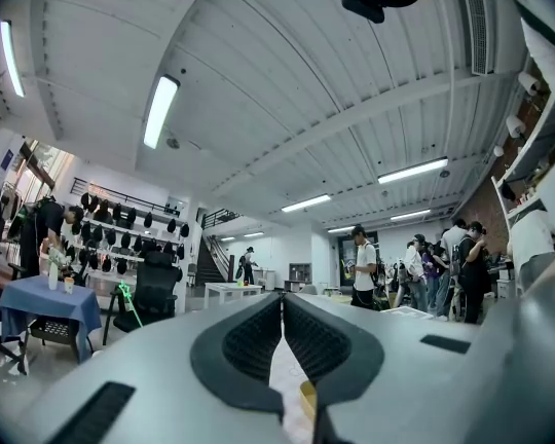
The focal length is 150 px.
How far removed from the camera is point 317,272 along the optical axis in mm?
4939

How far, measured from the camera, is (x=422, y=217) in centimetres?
428.2

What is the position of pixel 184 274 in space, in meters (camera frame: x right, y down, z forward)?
(-1.980, 1.134, 2.962)

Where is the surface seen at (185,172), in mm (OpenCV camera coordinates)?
(-2045, -1098, 3083)

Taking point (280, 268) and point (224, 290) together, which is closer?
point (224, 290)

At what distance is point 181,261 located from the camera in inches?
115.59

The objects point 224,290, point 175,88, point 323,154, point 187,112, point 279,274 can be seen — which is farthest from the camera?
point 279,274

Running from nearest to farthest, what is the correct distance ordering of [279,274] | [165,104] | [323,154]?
[165,104] < [323,154] < [279,274]

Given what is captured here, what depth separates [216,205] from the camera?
398.1 cm

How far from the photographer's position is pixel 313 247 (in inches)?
197.88

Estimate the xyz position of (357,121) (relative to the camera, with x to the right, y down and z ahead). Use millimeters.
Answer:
(966, -1222, 1561)

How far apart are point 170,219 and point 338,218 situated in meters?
5.107

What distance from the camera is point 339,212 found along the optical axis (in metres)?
4.891

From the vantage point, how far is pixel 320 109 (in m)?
1.674

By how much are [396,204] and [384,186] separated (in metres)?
1.579

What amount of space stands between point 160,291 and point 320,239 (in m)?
4.792

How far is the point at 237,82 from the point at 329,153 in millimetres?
1775

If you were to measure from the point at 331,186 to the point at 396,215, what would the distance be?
2674mm

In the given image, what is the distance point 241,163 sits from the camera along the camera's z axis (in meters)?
2.836

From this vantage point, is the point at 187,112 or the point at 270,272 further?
the point at 270,272

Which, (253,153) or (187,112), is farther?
(253,153)

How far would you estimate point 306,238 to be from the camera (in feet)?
16.777

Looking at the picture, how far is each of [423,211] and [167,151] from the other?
6.562 meters
